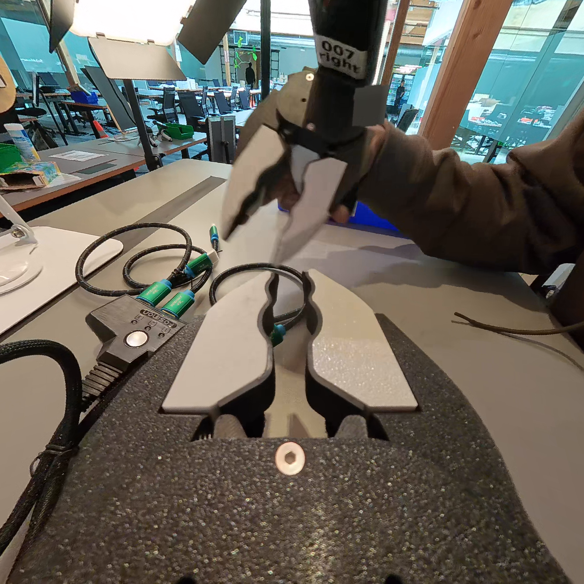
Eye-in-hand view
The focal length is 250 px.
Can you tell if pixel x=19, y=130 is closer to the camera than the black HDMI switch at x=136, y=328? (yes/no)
no
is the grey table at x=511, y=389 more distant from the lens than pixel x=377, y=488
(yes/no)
yes
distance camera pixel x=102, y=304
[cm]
about 26.6 centimetres
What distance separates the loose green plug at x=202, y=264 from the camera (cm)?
about 28.5 centimetres
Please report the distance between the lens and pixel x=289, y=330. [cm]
about 25.9 centimetres
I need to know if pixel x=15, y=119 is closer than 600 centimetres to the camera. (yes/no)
yes
